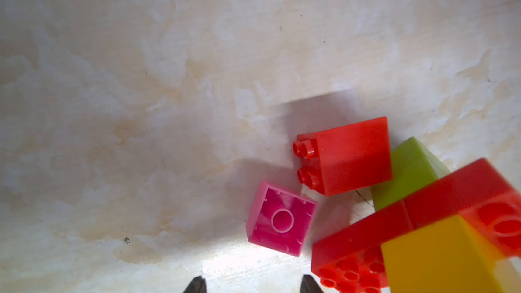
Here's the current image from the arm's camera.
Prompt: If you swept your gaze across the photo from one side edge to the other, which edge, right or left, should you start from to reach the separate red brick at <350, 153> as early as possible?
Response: Right.

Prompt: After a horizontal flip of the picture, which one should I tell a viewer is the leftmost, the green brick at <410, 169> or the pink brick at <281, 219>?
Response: The green brick.

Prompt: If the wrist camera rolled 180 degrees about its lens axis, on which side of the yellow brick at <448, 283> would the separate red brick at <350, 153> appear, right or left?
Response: Right.

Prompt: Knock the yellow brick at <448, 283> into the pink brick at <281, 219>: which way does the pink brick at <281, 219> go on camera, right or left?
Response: Left.

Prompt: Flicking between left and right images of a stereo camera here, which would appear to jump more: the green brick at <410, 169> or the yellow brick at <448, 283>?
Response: The yellow brick.

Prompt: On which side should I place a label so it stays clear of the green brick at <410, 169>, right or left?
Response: Left.

